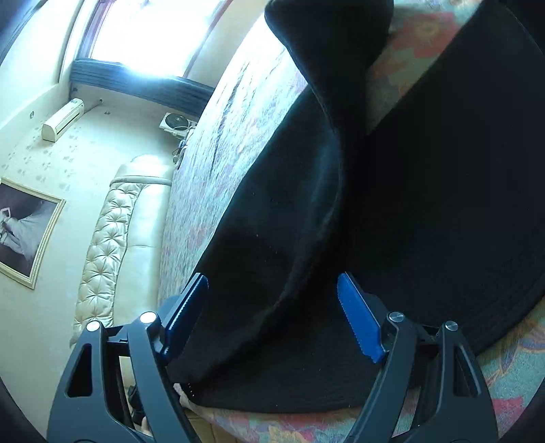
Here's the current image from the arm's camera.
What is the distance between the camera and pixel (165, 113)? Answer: 2495 mm from the camera.
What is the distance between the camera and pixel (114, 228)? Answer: 1150 mm from the camera.
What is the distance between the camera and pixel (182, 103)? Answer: 2405 mm from the camera.
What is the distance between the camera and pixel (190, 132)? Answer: 1871 mm from the camera.
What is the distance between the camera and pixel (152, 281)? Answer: 1015 mm from the camera.
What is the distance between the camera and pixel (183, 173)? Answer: 1044 mm from the camera.
